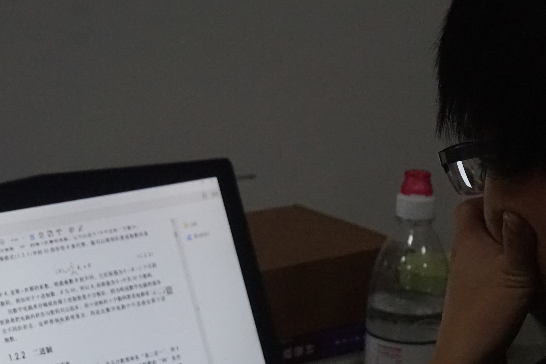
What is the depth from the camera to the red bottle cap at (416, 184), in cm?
172.0
